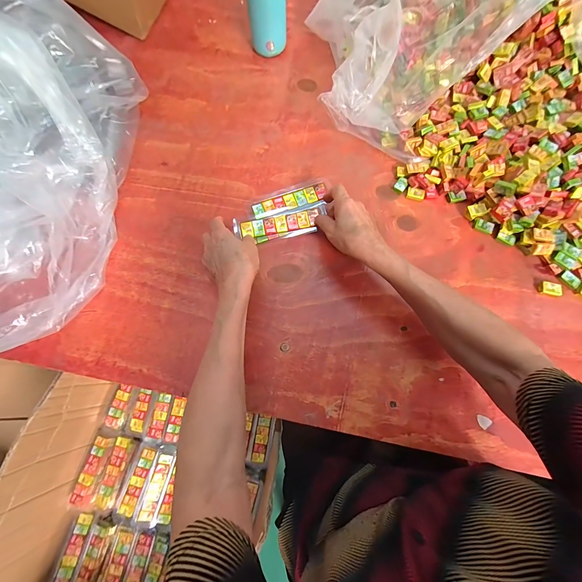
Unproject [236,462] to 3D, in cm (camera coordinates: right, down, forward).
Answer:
(-5.3, 16.6, 26.6)

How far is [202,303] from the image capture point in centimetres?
39.6

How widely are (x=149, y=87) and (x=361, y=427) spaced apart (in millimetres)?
656

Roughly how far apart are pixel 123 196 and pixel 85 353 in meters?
0.245

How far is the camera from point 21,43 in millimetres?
316

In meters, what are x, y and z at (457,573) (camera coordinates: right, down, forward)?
(0.133, 0.226, 0.219)

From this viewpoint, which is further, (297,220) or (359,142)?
(359,142)

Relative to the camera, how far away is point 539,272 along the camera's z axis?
15.96 inches

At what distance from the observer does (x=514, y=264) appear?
1.339 feet

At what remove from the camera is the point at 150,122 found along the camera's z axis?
470 millimetres

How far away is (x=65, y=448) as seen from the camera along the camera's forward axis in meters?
0.506

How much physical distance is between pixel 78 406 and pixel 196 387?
1.288 ft

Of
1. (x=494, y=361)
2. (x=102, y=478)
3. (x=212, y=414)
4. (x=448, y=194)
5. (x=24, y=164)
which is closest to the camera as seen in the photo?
(x=212, y=414)

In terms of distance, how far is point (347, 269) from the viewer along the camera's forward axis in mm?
407

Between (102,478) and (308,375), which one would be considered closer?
(308,375)

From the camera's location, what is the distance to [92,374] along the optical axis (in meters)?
0.370

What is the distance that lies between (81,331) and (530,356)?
21.47 inches

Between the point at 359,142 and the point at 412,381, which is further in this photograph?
the point at 359,142

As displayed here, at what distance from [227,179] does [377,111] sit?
261 mm

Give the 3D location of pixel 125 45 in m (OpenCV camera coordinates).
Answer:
(-0.311, -0.462, 0.515)

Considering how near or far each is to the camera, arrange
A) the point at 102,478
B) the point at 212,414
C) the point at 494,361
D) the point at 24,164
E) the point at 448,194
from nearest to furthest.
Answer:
the point at 212,414 < the point at 494,361 < the point at 24,164 < the point at 448,194 < the point at 102,478

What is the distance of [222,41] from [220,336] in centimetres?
58.2

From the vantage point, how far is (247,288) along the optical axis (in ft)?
1.031
